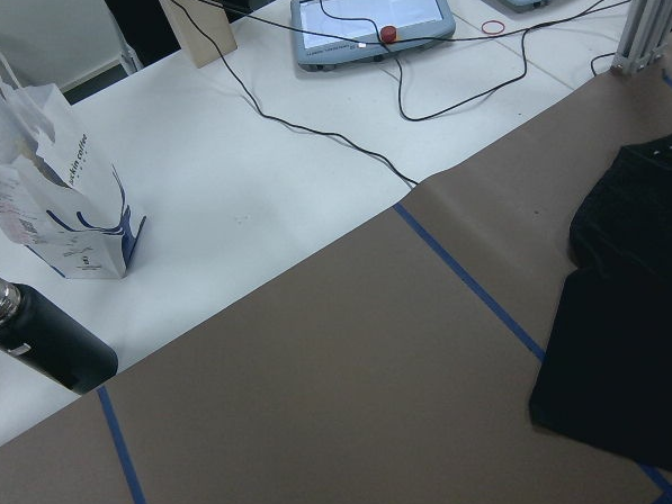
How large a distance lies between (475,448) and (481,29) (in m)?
0.79

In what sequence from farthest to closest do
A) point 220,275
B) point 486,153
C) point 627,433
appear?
point 220,275 → point 486,153 → point 627,433

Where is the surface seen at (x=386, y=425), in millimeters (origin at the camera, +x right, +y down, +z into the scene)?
(49, 170, 511)

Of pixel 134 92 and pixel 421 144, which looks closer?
pixel 421 144

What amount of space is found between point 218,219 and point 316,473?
45.2 centimetres

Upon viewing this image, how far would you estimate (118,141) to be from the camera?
97.3 centimetres

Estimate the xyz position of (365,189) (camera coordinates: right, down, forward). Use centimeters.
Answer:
(4.5, -9.7, 81.4)

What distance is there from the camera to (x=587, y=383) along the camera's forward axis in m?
0.50

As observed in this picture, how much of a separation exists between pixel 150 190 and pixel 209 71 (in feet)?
1.01

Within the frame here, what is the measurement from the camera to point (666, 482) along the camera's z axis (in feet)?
1.46

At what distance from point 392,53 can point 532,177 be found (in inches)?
17.39

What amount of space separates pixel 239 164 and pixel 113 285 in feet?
0.92

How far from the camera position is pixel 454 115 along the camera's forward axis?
87.1 cm

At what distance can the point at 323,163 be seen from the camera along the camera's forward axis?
0.86 m

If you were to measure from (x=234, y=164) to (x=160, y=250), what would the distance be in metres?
0.19

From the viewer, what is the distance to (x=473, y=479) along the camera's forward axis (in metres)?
0.47

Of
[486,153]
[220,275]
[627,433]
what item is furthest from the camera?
[220,275]

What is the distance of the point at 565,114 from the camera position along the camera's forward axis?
2.262 feet

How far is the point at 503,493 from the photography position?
18.20 inches

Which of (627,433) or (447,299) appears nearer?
(627,433)

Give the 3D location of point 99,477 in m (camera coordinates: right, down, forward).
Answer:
(-0.239, 0.228, 0.528)

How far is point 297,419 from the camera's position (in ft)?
1.73

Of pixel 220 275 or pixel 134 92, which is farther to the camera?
pixel 134 92
